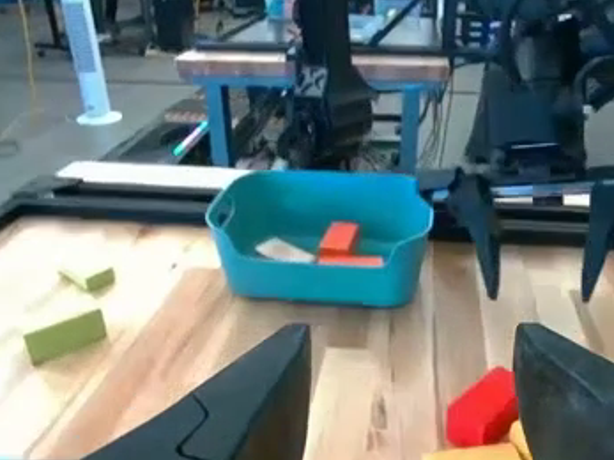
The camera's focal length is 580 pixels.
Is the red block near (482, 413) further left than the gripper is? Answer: Nope.
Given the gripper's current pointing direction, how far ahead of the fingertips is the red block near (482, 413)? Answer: Roughly 221 mm.
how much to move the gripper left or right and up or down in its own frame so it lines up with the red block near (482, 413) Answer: 65 mm right / 171 mm down.
